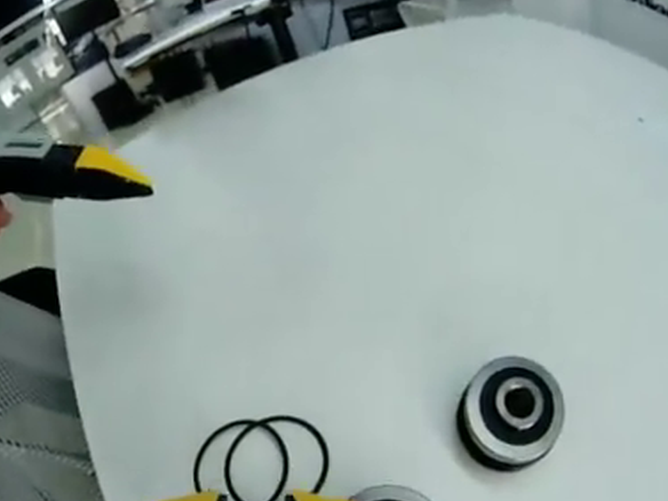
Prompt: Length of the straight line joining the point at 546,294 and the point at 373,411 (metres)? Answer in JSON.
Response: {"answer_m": 0.109}

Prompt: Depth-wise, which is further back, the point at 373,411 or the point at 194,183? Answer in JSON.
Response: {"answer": "point at 194,183"}

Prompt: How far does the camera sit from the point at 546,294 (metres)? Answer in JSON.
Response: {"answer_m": 0.173}

